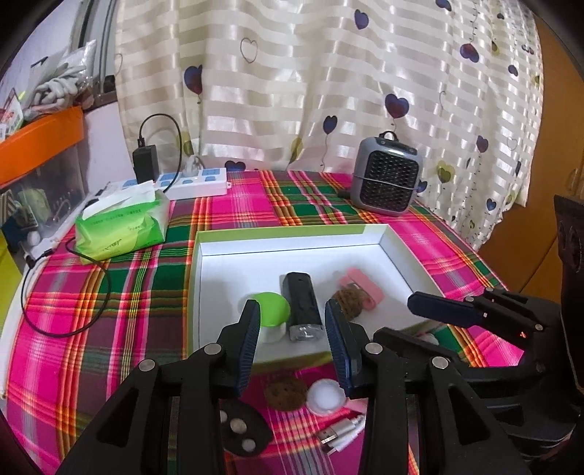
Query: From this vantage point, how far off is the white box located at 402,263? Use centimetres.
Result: 26.1 centimetres
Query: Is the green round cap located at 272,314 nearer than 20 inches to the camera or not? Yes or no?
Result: yes
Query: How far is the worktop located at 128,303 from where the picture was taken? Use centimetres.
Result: 18.2 centimetres
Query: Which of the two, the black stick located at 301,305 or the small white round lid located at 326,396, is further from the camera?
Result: the black stick
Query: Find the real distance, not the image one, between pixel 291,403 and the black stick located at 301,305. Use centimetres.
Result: 8.5 centimetres
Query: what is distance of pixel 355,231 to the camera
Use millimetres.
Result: 280 millimetres
